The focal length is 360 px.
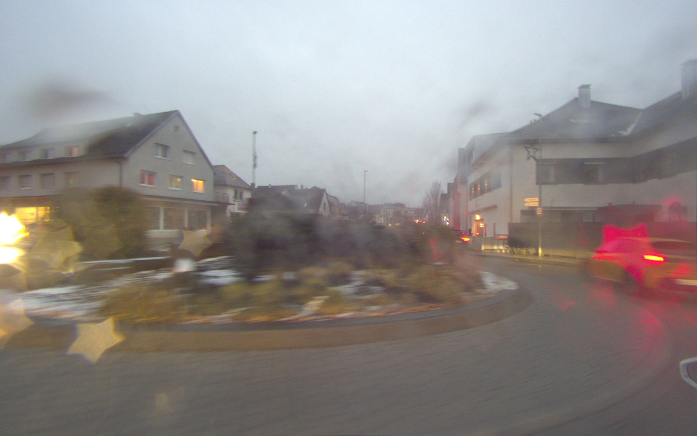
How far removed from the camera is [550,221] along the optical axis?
829 inches

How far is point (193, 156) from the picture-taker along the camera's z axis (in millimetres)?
39028

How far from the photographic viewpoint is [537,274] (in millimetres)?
11871

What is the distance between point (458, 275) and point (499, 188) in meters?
21.6

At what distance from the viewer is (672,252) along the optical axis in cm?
817

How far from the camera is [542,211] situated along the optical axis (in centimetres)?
2456

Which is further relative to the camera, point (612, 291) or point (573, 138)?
point (573, 138)

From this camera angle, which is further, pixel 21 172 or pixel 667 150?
pixel 21 172

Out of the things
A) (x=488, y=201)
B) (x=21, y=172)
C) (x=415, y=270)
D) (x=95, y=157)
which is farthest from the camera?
(x=21, y=172)

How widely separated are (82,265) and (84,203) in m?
1.69

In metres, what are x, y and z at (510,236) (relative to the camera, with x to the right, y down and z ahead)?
(10.84, 1.06, 24.26)

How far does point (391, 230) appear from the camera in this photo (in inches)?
399

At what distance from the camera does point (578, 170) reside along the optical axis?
2424 cm

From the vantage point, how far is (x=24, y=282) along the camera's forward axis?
5.82 meters

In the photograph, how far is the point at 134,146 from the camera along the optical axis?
1278 inches

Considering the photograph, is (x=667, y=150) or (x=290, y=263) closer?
(x=290, y=263)

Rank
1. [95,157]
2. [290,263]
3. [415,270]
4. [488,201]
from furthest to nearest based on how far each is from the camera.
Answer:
[95,157] > [488,201] > [415,270] > [290,263]

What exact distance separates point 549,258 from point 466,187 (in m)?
21.4

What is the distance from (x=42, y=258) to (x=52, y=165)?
126 feet

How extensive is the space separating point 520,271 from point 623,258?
334 cm

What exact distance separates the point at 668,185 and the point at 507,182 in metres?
8.49

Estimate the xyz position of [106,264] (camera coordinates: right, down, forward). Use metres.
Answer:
(-4.69, 0.81, 6.84)

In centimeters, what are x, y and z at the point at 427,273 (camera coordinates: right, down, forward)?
(141, 95, 662)
